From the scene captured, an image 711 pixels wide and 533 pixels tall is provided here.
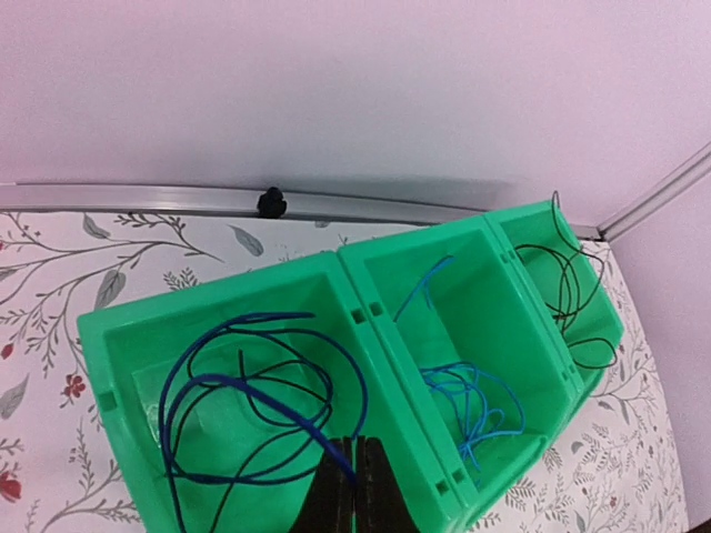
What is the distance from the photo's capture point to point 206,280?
228mm

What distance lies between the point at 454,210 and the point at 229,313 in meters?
0.296

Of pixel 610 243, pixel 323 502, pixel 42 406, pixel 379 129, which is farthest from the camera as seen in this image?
pixel 610 243

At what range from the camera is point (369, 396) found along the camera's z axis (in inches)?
6.50

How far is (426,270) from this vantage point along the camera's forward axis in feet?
0.792

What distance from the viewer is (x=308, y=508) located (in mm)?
62

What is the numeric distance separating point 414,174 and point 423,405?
0.730ft

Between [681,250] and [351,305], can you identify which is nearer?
[351,305]

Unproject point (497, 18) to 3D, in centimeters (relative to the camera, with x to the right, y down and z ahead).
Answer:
(9.0, -15.0, 18.9)

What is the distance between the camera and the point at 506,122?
0.285 meters

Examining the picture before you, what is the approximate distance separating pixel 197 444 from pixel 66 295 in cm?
11.8

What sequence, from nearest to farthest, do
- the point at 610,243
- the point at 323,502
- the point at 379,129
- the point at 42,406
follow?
the point at 323,502
the point at 42,406
the point at 379,129
the point at 610,243

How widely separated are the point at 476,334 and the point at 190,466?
0.679 feet

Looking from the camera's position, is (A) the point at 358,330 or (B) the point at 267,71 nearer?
(A) the point at 358,330

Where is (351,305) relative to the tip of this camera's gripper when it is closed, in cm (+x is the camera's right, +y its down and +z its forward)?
(-0.1, -3.2, 7.8)

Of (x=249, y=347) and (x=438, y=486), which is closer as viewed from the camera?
(x=438, y=486)

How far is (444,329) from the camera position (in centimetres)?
28.6

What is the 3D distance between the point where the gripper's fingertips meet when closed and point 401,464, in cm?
7.9

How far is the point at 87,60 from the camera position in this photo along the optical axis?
15.4 cm

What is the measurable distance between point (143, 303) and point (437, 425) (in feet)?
0.445

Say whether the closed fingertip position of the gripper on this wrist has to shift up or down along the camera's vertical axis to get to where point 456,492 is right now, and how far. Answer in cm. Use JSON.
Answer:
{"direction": "down", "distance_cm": 5.3}

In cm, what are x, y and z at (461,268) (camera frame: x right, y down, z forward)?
(7.7, 0.5, 26.1)

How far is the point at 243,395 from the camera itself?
0.664 ft

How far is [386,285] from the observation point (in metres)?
0.225

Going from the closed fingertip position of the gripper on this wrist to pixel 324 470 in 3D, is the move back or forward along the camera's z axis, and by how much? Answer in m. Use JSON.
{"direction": "back", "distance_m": 0.018}

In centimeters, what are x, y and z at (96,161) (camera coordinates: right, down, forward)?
(-18.3, -7.1, 22.2)

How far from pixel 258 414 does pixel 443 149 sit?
24.7 centimetres
